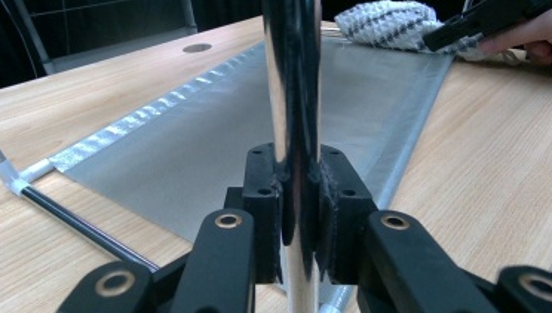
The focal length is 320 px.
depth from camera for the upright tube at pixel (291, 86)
The range from the camera to the upright tube at pixel (291, 86) is 0.072 metres.
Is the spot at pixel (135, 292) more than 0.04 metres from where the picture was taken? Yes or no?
yes
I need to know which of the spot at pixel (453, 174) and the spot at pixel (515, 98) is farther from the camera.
Between the spot at pixel (515, 98) and the spot at pixel (453, 174), the one that lies farther from the camera is the spot at pixel (515, 98).
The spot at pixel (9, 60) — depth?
In camera coordinates, the spot at pixel (9, 60) has a depth of 1.464 metres.
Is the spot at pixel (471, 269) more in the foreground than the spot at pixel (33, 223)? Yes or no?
yes
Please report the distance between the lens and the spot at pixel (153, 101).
The distance between the lens and the spot at pixel (153, 101) is 0.375 metres.
